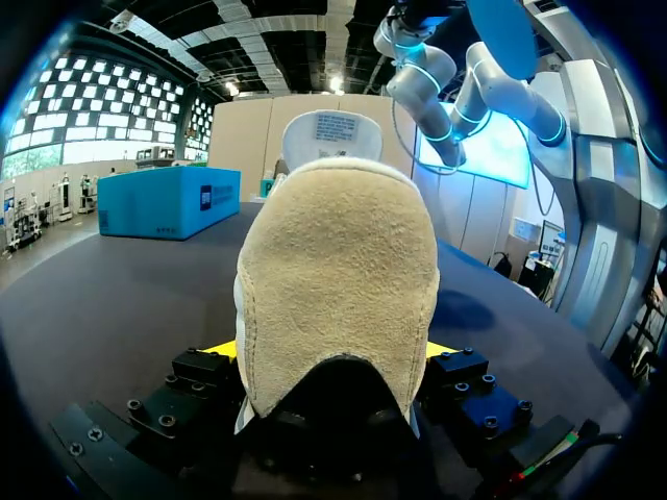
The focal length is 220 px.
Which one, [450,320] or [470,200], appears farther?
[470,200]

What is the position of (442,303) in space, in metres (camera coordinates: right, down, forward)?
(0.135, 0.059, 0.239)

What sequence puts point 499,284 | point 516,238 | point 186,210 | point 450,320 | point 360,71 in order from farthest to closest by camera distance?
1. point 360,71
2. point 516,238
3. point 186,210
4. point 499,284
5. point 450,320

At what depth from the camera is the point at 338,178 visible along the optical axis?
5.2 cm

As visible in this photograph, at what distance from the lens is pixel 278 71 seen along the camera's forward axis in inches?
142.82

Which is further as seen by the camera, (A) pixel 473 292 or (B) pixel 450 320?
(A) pixel 473 292

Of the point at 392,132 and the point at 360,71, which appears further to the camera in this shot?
the point at 360,71

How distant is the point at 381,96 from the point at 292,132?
2347 mm

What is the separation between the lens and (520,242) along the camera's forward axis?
1997 mm

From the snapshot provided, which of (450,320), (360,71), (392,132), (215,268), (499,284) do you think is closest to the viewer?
(450,320)

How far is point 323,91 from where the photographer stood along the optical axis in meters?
4.917

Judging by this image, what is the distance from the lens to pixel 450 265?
0.390 m

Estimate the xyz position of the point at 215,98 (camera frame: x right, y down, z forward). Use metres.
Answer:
(-3.512, -4.733, 4.699)

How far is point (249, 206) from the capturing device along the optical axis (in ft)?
2.727

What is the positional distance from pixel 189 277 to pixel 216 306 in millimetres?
79

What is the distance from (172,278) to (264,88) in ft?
21.674

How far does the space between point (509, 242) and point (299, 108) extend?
3.021 m

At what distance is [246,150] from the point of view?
2236mm

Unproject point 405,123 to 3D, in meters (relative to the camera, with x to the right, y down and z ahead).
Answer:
(0.749, -1.327, 1.844)

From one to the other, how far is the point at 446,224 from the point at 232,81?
628.8 centimetres

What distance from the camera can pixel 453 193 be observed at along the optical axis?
6.889ft

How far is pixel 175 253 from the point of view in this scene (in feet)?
0.946

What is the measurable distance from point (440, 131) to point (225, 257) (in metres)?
0.535
